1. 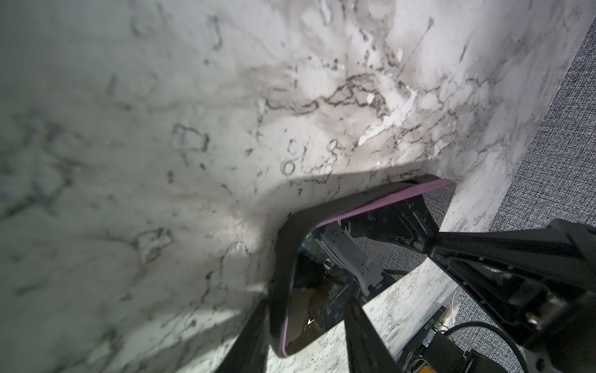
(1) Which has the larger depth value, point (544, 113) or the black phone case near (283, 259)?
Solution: That would be point (544, 113).
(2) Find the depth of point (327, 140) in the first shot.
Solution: 84mm, roughly.
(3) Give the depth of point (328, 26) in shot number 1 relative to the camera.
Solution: I'd estimate 67mm.
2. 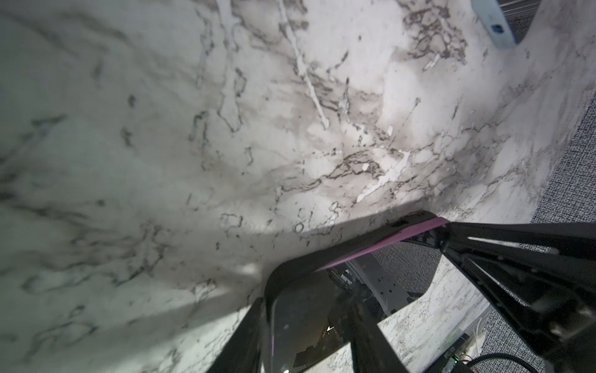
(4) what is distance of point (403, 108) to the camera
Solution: Estimated at 115mm.
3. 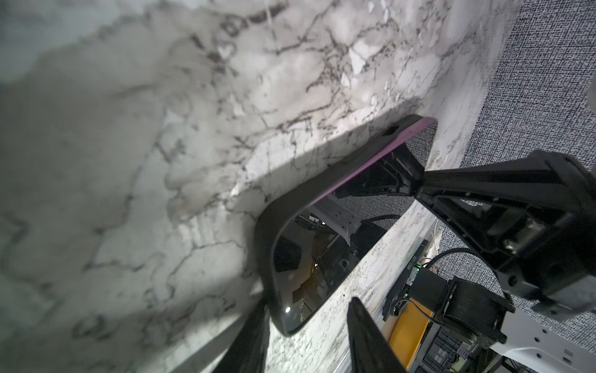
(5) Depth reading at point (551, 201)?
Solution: 120mm.
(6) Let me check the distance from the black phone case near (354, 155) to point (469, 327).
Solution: roughly 394mm
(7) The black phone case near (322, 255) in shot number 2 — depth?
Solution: Depth: 110mm.
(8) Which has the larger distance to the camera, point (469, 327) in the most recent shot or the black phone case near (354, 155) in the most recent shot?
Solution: The farther one is point (469, 327) in the most recent shot.
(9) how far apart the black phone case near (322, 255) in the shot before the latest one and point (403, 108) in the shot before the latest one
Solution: I'd say 87mm.
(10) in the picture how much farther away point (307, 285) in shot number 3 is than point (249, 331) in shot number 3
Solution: Close to 21mm.
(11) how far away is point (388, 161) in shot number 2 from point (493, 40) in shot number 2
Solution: Best guess: 117mm.
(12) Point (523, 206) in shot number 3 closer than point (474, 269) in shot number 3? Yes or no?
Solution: Yes.
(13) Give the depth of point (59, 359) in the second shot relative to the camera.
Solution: Its depth is about 64mm.
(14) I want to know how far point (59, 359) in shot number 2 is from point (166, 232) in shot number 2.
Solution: My estimate is 47mm.
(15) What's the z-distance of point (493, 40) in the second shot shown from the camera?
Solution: About 144mm from the camera.
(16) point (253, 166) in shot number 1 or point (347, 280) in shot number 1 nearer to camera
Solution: Should be point (253, 166) in shot number 1.
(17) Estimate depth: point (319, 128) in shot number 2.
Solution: Depth: 90mm.
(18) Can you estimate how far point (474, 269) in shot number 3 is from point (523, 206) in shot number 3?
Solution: It comes to 637mm.
